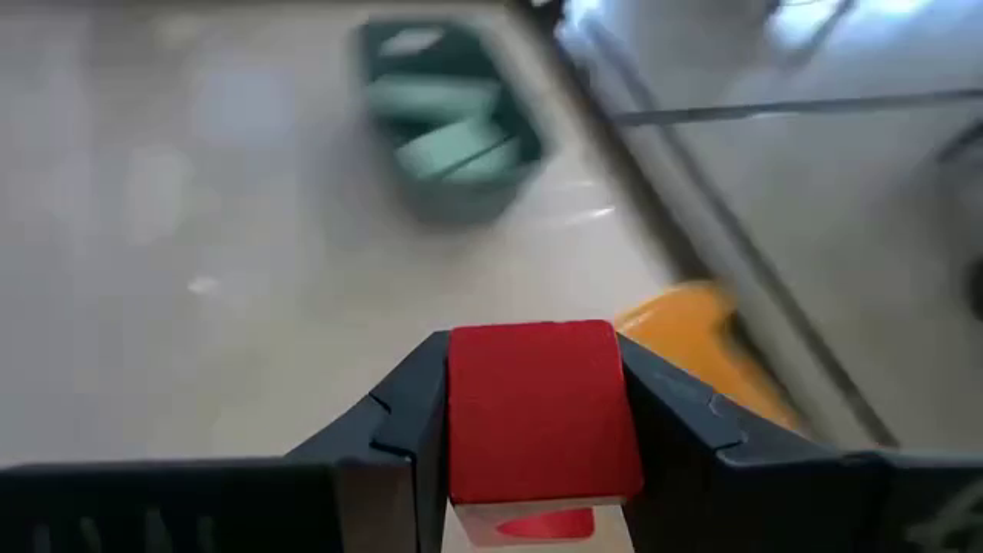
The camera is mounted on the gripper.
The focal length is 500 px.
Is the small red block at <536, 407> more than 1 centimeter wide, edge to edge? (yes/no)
Yes
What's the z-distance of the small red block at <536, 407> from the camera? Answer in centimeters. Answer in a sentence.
By my estimate, the small red block at <536, 407> is 7.9 centimeters from the camera.
